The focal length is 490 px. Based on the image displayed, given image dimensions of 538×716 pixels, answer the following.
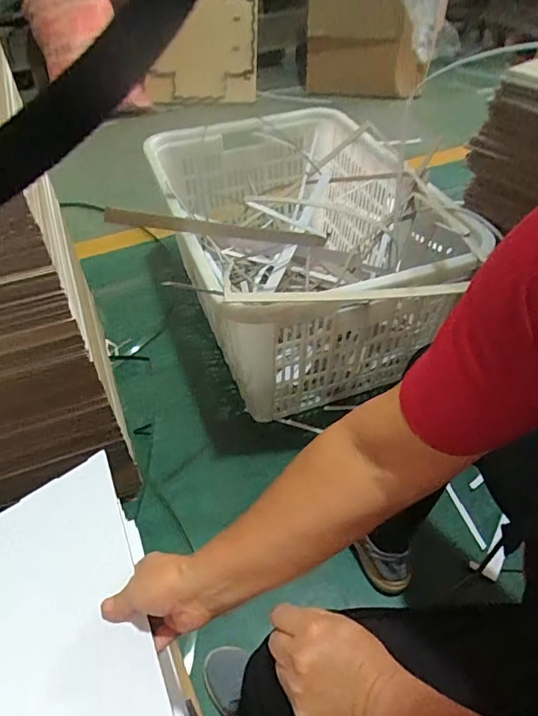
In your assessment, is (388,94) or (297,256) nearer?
(297,256)

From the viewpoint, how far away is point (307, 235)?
1.121 meters

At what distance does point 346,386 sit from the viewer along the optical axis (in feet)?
3.856

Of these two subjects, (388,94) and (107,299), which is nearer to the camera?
(107,299)

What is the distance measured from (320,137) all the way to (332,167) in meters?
0.118

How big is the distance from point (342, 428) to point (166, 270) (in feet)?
4.165

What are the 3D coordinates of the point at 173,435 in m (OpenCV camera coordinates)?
(-0.224, 0.182, 1.164)

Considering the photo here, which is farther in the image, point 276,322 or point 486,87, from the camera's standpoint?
point 486,87

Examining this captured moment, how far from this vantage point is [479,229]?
976 millimetres

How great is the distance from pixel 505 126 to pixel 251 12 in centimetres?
161.6

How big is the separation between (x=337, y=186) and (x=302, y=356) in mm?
547

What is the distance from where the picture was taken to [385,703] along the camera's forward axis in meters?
0.353

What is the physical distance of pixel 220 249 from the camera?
130.3cm

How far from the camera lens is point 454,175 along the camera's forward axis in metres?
1.860

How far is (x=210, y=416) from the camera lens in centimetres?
120.1

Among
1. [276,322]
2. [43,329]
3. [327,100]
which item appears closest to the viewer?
[43,329]

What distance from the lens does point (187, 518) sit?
1017 mm

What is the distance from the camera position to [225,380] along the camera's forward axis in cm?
127.6

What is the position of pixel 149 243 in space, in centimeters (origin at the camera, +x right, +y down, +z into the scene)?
(-41.8, -39.9, 172.3)

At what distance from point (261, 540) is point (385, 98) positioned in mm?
2237

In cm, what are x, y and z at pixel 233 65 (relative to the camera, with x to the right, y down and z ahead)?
(-16.3, -133.1, 224.5)

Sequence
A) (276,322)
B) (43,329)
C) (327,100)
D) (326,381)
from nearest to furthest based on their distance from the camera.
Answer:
(43,329) → (276,322) → (326,381) → (327,100)

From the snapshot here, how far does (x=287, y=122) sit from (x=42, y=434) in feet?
3.625
